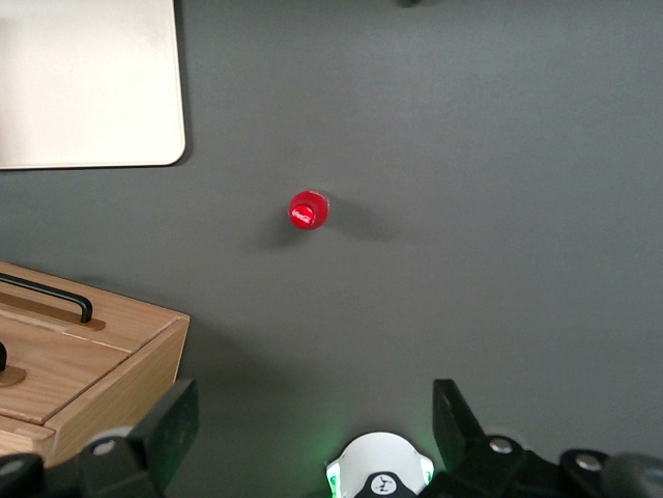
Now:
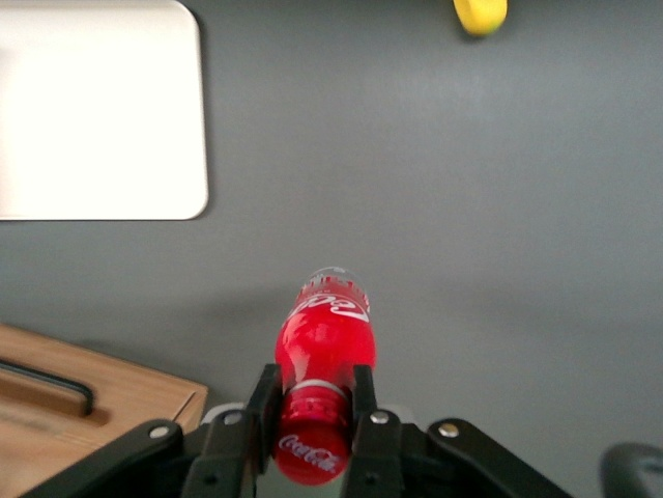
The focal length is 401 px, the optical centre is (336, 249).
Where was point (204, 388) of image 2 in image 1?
[187, 316]
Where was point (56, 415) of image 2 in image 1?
[58, 321]
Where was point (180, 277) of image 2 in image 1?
[164, 217]
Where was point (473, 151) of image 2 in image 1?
[414, 100]
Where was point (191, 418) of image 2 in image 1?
[174, 335]
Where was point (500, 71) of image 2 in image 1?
[434, 30]
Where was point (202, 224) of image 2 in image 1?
[182, 170]
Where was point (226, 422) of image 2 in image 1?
on the gripper
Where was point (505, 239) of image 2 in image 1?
[444, 177]
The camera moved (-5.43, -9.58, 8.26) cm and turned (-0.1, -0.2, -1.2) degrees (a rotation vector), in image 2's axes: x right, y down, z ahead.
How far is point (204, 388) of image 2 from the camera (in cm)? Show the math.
Same point in image 1: (187, 316)
Lens distortion: small
With the camera's turn undone = (187, 316) rotated by (0.1, 0.2, 1.2) degrees = (187, 312)
Parallax in y = 312 − 388 = -76 px
Pixels from centre = 312 − 249 = 63 px
Depth = (focal length × move down − pixels from centre × move ahead) ÷ parallax = (401 × (-9.58) − 63 × 8.26) ÷ (-76) = (-3841.58 − 520.38) ÷ (-76) = -4361.96 ÷ (-76) = 57.4 cm
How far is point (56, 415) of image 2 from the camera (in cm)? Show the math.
Same point in image 1: (58, 321)
Lens distortion: small
With the camera's turn undone = (58, 321) rotated by (0.1, 0.2, 1.2) degrees = (59, 314)
Parallax in y = 314 − 415 = -101 px
Pixels from centre = 314 − 249 = 65 px
Depth = (focal length × move down − pixels from centre × move ahead) ÷ parallax = (401 × (-9.58) − 65 × 8.26) ÷ (-101) = (-3841.58 − 536.9) ÷ (-101) = -4378.48 ÷ (-101) = 43.4 cm
